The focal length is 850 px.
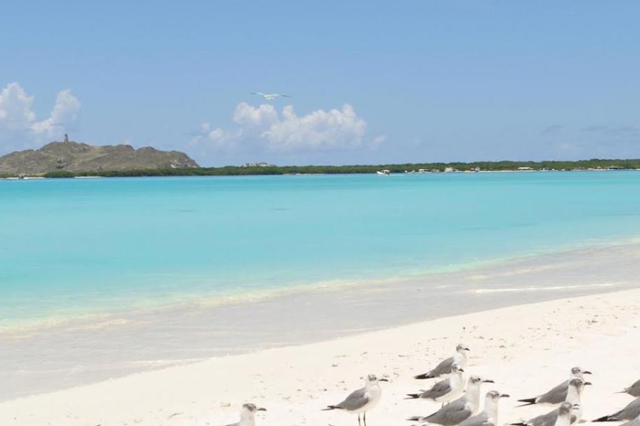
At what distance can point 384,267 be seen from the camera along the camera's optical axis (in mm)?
29054

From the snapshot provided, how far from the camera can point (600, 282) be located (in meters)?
22.5

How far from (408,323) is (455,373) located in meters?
7.34

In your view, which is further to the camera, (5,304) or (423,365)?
(5,304)

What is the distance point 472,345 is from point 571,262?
1525 centimetres

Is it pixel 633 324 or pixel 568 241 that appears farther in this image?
pixel 568 241

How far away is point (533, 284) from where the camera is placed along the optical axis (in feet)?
75.1

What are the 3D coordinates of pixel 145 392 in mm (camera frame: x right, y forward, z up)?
(-2482, 12444, -2563)

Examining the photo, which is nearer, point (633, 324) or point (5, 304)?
point (633, 324)

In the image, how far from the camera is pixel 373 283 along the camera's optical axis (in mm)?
24888

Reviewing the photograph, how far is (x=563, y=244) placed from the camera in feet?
116

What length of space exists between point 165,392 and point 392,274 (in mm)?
15442

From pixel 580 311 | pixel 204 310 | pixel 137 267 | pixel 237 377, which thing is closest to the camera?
pixel 237 377

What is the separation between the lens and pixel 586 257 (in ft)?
97.7

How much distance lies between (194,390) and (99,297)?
12585 mm

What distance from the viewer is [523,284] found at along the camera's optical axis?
2291cm

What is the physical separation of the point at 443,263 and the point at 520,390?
62.0ft

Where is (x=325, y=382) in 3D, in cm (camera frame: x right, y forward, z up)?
(9, 1235, -243)

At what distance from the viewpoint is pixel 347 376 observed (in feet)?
41.4

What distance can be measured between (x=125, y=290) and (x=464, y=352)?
16.4 metres

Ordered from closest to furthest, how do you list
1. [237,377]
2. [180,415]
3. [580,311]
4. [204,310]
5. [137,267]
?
[180,415] < [237,377] < [580,311] < [204,310] < [137,267]

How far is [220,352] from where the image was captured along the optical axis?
51.0 ft

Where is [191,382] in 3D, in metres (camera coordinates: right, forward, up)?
(-1.90, 12.89, -2.52)
